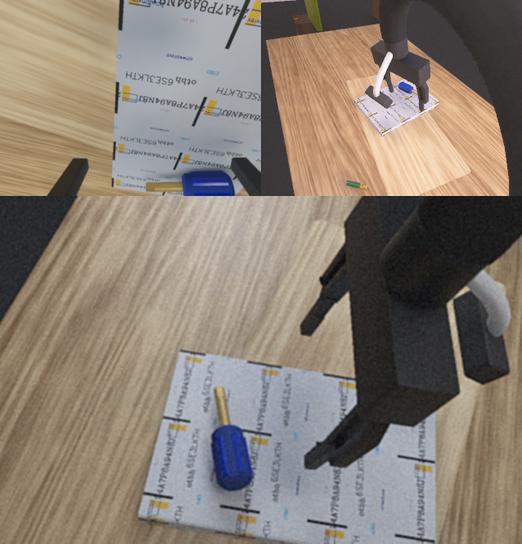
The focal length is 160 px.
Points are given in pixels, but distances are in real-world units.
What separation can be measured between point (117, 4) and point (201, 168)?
167 millimetres

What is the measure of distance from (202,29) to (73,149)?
18.6 cm

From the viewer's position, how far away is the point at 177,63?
3.95 inches

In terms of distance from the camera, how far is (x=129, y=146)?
155 millimetres

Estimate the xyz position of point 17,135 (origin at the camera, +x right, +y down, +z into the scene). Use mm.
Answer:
(-132, 45, 197)

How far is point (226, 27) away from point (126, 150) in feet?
0.44

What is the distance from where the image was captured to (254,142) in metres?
0.13

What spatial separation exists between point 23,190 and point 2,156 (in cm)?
9.5

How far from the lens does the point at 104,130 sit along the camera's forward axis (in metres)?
0.17

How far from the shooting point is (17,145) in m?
0.21

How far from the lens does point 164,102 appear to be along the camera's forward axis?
0.12 m

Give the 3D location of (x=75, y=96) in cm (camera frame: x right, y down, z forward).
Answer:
(-5.0, -0.2, 14.9)

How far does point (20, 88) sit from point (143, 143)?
125 mm

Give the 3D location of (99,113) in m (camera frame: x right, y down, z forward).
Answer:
(-0.029, 0.015, 0.156)

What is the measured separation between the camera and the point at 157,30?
0.09m

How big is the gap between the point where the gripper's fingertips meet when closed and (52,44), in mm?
120

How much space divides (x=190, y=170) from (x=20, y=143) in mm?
204

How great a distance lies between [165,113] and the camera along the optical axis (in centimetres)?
12.5

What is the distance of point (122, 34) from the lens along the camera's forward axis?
9.7 centimetres

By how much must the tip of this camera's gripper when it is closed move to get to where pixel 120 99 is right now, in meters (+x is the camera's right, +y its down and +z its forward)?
(-0.029, -0.046, 0.012)
